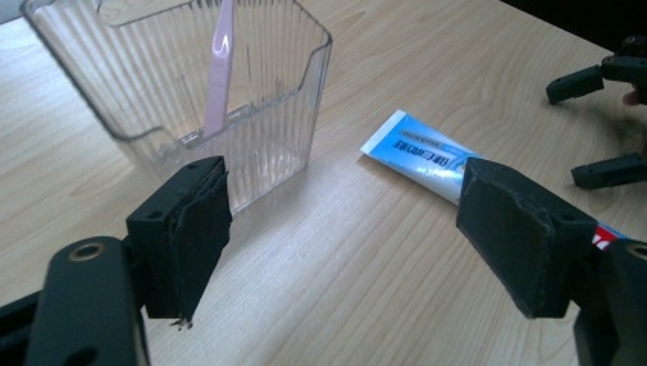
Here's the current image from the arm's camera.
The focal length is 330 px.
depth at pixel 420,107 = 29.5 cm
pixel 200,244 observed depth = 8.4 cm
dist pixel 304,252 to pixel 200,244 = 13.5 cm
